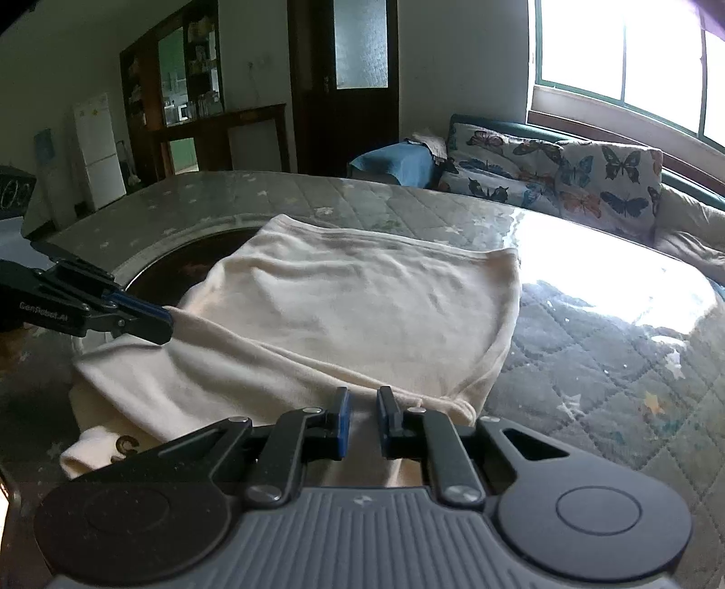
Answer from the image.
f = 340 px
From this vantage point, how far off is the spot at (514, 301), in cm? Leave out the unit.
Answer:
24.8
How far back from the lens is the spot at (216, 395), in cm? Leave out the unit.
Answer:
17.8
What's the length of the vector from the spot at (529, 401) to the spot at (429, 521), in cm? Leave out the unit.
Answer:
16.9
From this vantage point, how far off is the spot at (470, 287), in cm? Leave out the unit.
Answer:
27.8
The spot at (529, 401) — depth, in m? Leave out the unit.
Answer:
0.188
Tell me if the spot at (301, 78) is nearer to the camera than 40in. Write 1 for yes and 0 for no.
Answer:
0
